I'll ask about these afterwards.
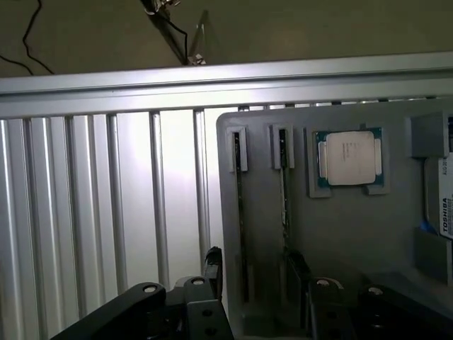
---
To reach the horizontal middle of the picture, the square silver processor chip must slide left.
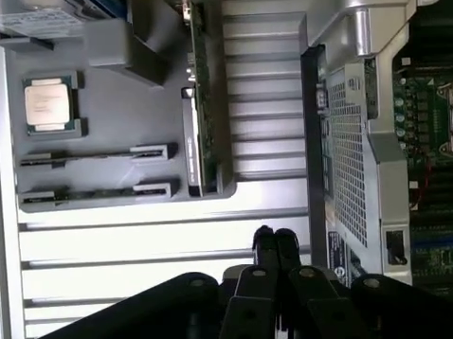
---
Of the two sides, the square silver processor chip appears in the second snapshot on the left.
